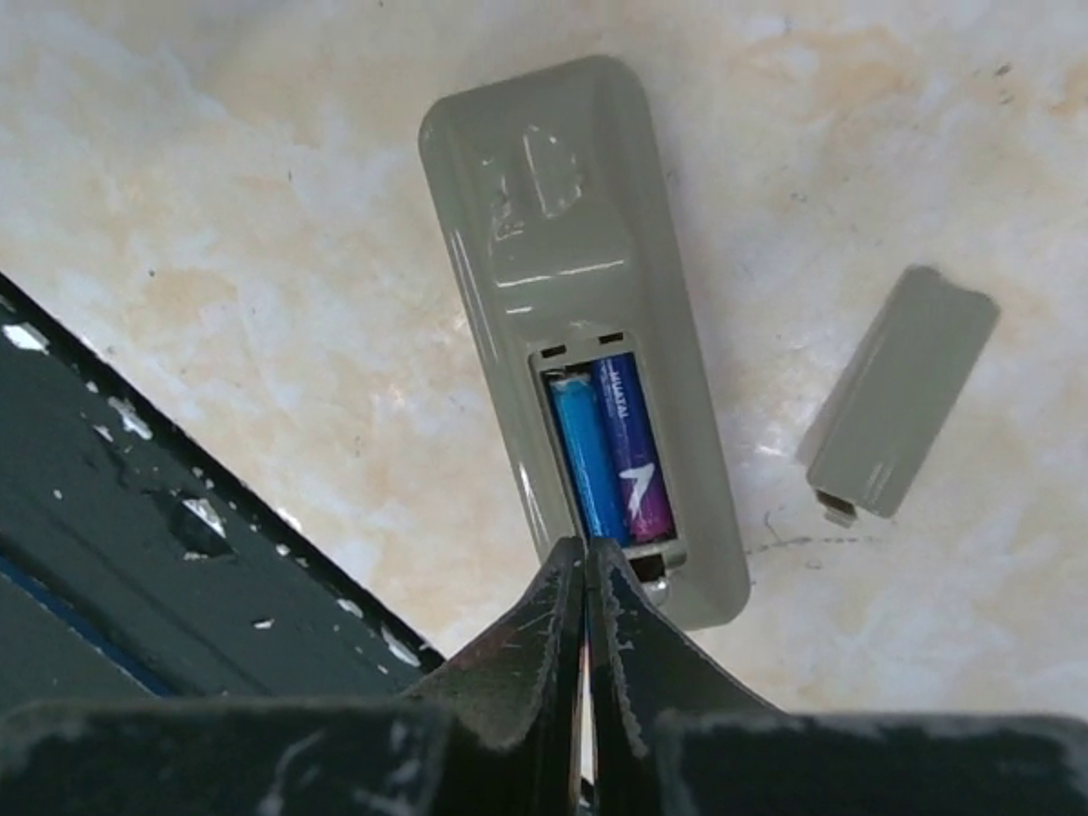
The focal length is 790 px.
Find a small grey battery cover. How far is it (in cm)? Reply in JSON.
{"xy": [894, 398], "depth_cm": 18.9}
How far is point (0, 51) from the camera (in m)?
0.179
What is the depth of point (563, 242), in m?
0.162
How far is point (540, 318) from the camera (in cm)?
16.7
